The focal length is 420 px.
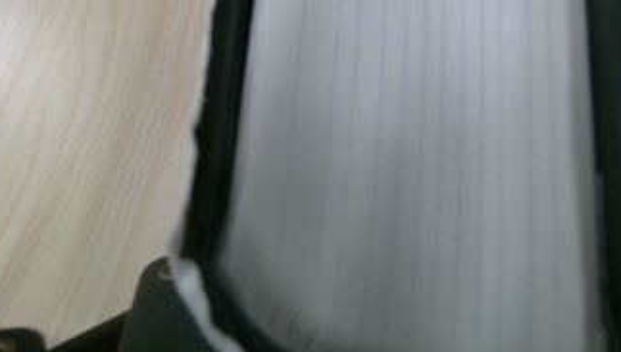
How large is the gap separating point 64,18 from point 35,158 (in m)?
0.102

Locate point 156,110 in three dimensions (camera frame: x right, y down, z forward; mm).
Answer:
(-99, -42, 272)

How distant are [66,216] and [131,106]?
0.258ft

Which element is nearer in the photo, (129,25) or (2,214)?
(2,214)

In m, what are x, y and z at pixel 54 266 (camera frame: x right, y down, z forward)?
(-0.152, 0.054, 0.253)

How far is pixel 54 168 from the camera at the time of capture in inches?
10.55

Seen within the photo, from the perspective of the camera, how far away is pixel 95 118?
0.900 feet

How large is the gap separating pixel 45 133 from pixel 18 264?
8.3 centimetres

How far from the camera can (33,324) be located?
0.246 metres

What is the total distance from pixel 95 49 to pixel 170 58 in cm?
5.3

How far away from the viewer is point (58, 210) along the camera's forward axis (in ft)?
0.856

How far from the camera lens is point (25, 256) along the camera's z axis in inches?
10.07

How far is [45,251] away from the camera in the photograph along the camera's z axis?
256 millimetres

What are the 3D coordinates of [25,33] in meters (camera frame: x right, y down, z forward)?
(-0.197, -0.099, 0.293)

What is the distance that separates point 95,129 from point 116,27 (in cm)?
7.4

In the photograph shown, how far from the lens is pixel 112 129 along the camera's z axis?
0.272 metres

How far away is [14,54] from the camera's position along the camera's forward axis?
29.0 centimetres

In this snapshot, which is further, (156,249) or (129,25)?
(129,25)

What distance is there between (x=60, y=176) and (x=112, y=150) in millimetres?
35

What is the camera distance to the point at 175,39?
284 mm
